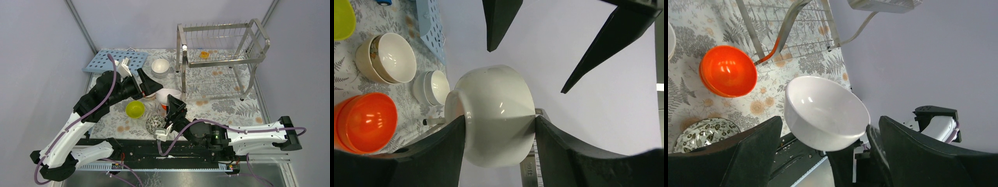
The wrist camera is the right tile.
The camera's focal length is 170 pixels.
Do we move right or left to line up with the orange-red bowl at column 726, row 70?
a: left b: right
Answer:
a
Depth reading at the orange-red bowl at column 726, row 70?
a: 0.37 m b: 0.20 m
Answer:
a
